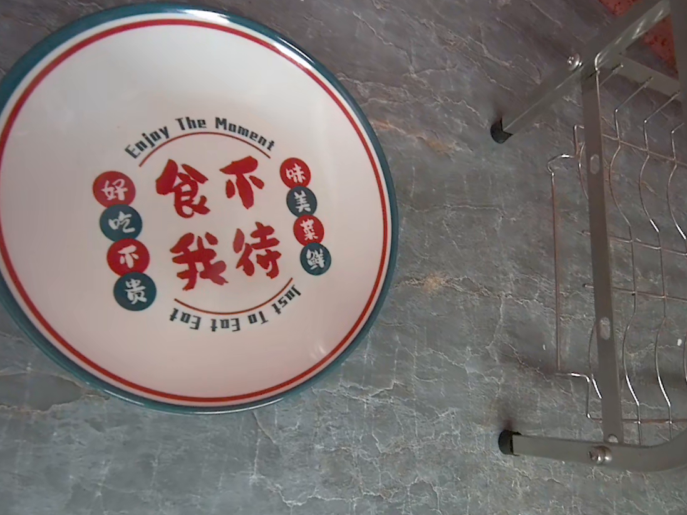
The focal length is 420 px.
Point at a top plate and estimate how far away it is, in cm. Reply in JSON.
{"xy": [186, 207], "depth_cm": 22.5}
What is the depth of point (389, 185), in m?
0.256
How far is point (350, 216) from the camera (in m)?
0.257
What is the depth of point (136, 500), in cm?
21.1
